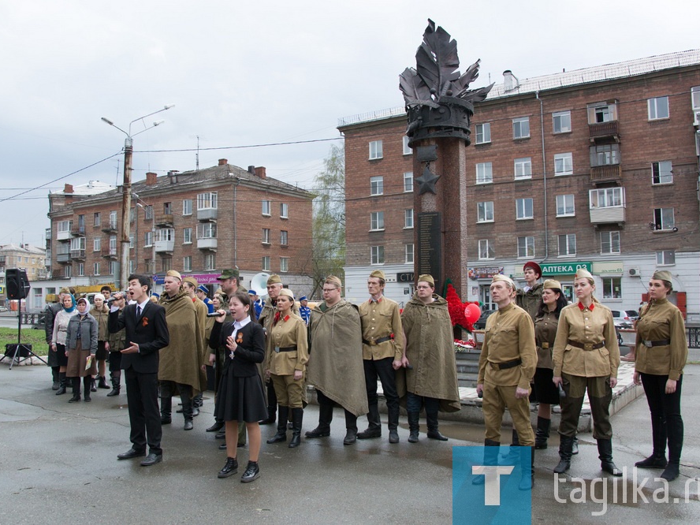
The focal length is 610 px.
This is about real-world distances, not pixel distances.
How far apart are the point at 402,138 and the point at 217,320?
37.7 metres

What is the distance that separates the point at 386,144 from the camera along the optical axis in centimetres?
4430

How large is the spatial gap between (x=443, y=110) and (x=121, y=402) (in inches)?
306

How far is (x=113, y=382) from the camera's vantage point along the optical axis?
10.7 m

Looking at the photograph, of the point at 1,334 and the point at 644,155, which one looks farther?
the point at 644,155

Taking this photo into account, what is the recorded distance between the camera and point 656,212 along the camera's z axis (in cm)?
3693

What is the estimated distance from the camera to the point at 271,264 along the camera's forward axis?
54.4m

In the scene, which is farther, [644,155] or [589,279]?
[644,155]

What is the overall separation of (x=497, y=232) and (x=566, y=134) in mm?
7551

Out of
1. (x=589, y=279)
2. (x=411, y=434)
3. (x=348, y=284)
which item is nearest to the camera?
(x=589, y=279)

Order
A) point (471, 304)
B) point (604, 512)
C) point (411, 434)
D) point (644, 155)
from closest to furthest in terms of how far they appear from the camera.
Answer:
1. point (604, 512)
2. point (411, 434)
3. point (471, 304)
4. point (644, 155)

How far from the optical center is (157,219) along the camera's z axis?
2190 inches

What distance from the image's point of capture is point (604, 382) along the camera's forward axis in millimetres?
5827

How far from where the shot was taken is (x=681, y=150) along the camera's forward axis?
36.4 m

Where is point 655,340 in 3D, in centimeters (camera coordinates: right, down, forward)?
(297, 76, 597)

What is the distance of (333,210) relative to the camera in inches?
1991

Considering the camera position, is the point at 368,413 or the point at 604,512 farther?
the point at 368,413

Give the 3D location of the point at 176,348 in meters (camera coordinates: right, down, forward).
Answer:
(-2.30, 1.13, 7.96)

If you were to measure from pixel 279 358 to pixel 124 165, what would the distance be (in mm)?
16761

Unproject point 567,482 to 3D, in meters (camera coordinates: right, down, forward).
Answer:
(2.01, 2.03, 5.66)

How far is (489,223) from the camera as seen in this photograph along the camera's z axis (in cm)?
4095

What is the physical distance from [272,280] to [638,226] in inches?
1373

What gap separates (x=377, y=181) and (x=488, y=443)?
39.6 meters
